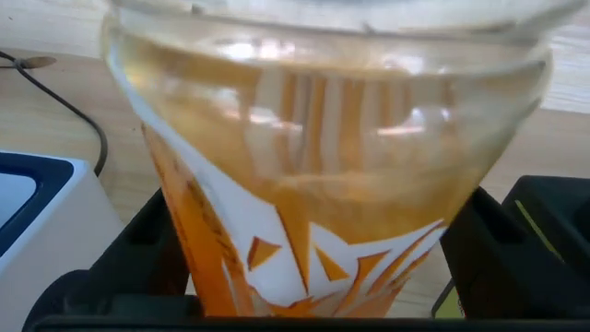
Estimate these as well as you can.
<question>Assess if pixel (107, 85) is at a larger distance from the camera than pixel (80, 215). Reply YES or NO.</question>
<answer>YES.</answer>
<question>Assess if pixel (416, 306) is at a larger distance from the camera than pixel (568, 212). Reply YES or NO.</question>
<answer>YES.</answer>
<question>Assess if pixel (2, 273) is at a larger distance from the camera than pixel (103, 202). Reply YES or NO.</question>
<answer>NO.</answer>
<question>How much distance lies between pixel (107, 85) and pixel (103, 202), point to point (centimetres)? Round it.</question>
<answer>27</answer>
<question>Estimate the distance from the camera to pixel (44, 115). Answer in centimetres. Round it.</question>
<answer>30</answer>
<question>What's the length of the vector from pixel (2, 273) to pixel (416, 306) (centimetres)? Round it.</question>
<answer>19</answer>
